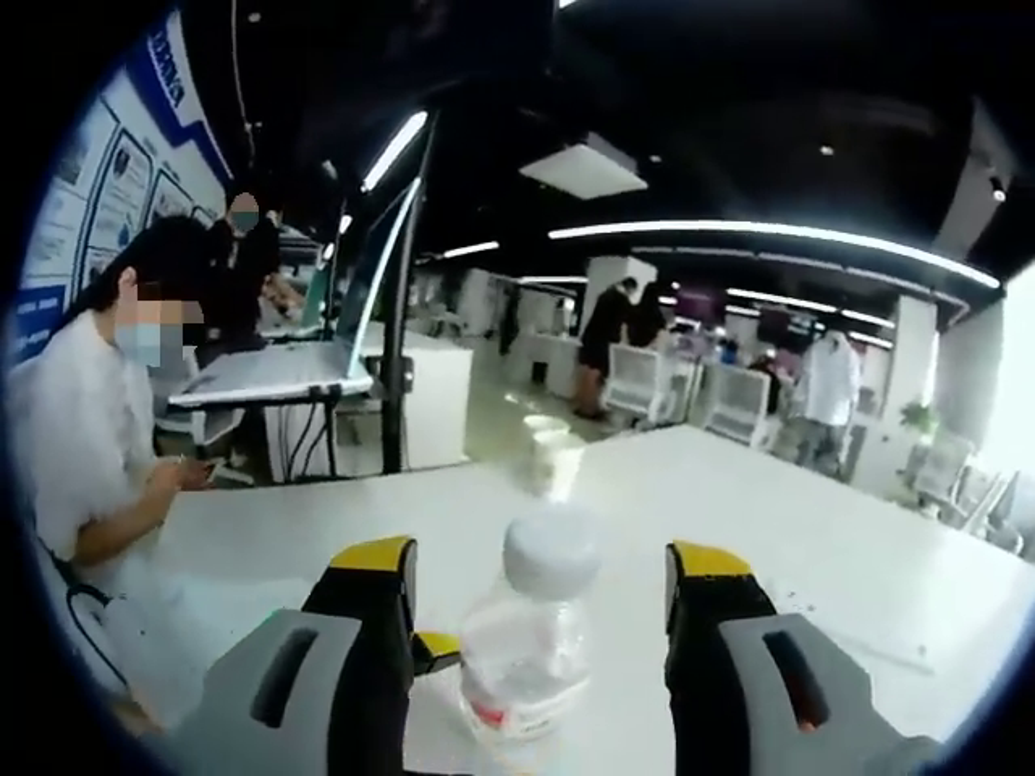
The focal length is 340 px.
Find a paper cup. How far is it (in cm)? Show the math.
Pixel: (558, 451)
Opposite edges: (553, 500), (560, 434)
Span in pixels = sqrt((560 - 553)^2 + (500 - 434)^2) = 66 px
True span ≈ 9.3 cm
Distance from the camera = focal length * true span / span in pixels = 340 * 9.3 / 66 = 47.9 cm
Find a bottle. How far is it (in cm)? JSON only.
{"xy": [526, 634], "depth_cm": 9.8}
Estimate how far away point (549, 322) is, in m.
4.787
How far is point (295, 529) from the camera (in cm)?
28.6
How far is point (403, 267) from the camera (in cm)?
47.6
